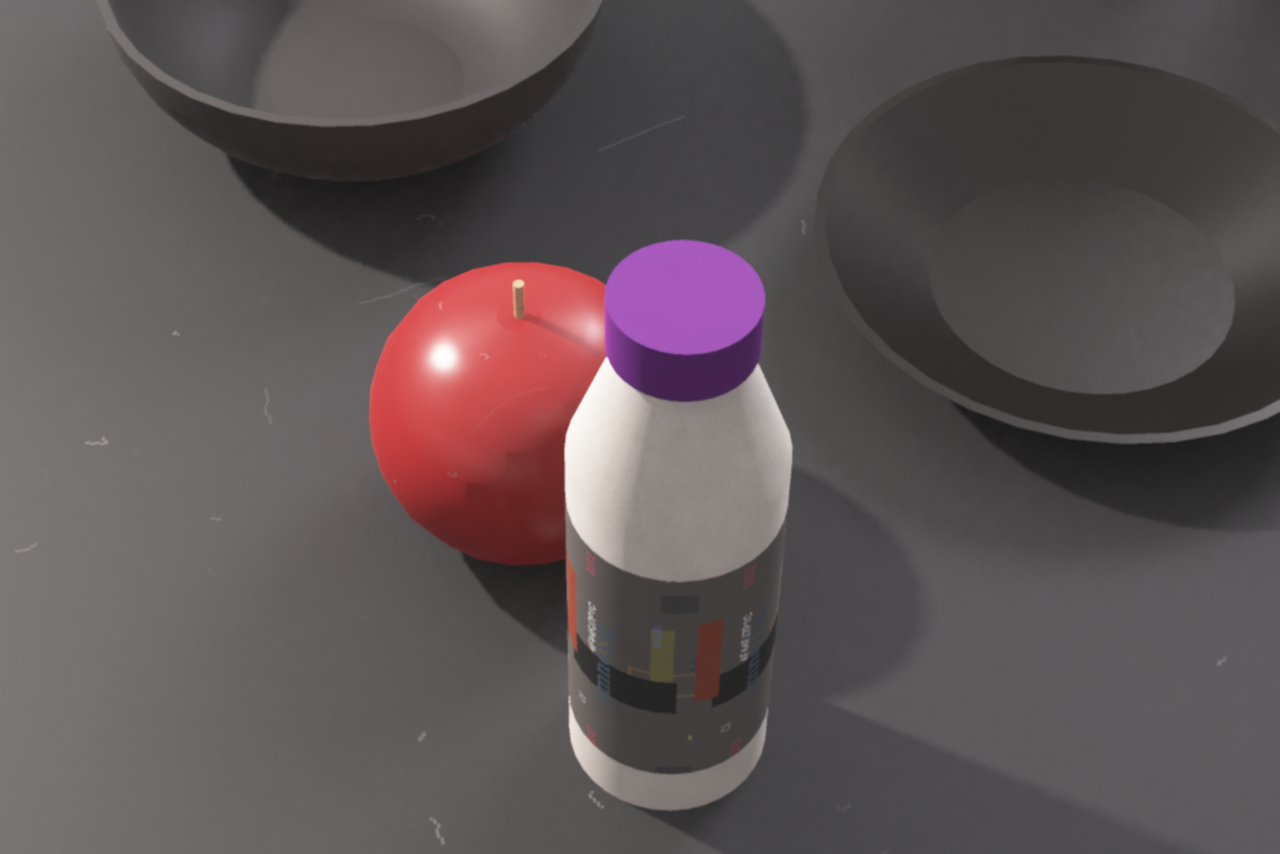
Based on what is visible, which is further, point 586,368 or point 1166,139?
point 1166,139

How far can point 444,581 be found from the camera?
1.852 feet

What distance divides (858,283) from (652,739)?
0.528 ft

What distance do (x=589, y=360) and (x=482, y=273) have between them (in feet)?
0.126

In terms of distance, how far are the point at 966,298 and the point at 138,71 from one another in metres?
0.232

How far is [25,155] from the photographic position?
66.4cm

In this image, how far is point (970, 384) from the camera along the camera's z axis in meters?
0.589

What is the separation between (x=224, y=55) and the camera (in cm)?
68.3

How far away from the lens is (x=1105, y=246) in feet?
2.099

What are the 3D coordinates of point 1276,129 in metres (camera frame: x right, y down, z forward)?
(0.179, -0.084, 0.646)

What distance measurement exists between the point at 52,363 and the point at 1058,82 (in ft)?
0.963

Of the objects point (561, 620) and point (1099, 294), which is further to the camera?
point (1099, 294)

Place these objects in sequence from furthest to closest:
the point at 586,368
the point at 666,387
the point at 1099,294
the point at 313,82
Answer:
the point at 313,82
the point at 1099,294
the point at 586,368
the point at 666,387

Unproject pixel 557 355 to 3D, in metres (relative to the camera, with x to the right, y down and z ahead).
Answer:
(-0.019, -0.016, 0.525)

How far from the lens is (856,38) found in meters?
0.705

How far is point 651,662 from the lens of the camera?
1.574 ft

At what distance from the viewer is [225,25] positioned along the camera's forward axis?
0.689m
